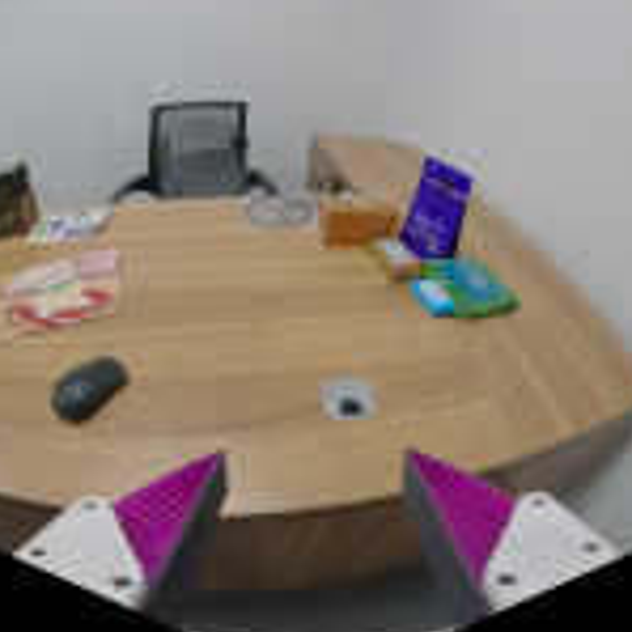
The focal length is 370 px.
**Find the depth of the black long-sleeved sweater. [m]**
Can't see any black long-sleeved sweater

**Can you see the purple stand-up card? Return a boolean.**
True

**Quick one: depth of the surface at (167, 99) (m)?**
1.548 m

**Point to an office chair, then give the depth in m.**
(201, 150), 1.298 m

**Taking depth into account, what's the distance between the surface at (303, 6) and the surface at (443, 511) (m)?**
2.042 m

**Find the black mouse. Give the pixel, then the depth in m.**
(91, 388), 0.372 m

